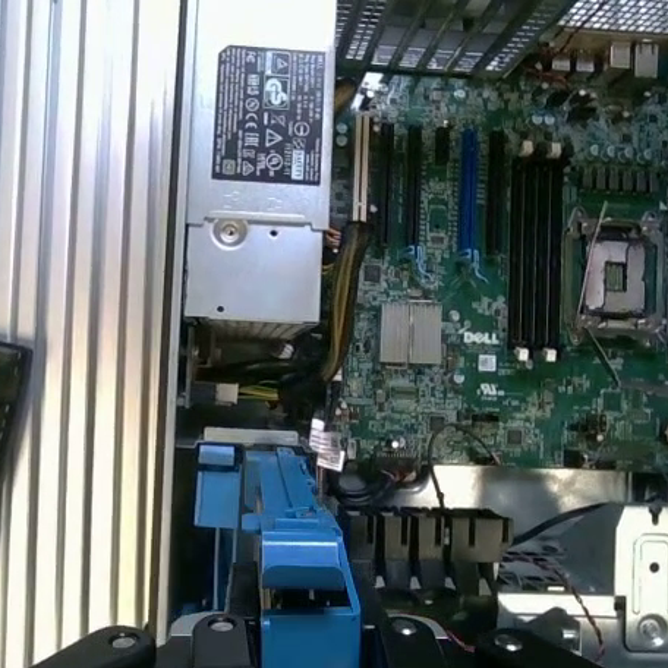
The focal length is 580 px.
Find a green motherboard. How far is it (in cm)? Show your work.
Position in the image: (599, 388)
Edge pixels: (527, 82), (527, 466)
Apparent size = 466 − 82 = 384 px
Actual size ≈ 28.2 cm
Distance from the camera = focal length × actual size ÷ apparent size = 580 × 28.2 ÷ 384 = 42.6 cm
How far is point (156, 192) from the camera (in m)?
0.432
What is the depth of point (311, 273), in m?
0.265
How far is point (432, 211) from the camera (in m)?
0.416
